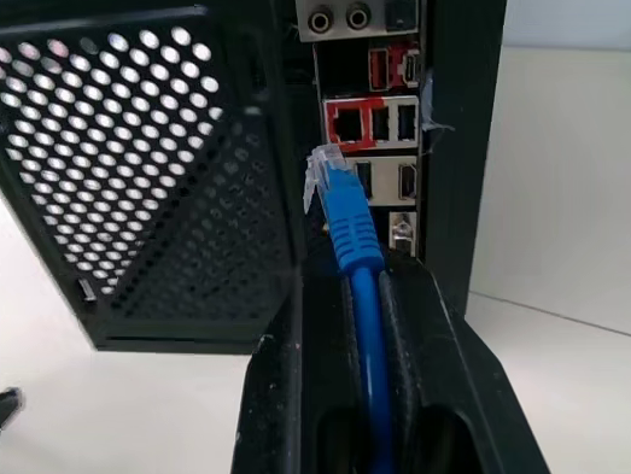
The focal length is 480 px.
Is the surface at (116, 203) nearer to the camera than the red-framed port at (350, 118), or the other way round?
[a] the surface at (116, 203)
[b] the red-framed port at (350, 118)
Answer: b
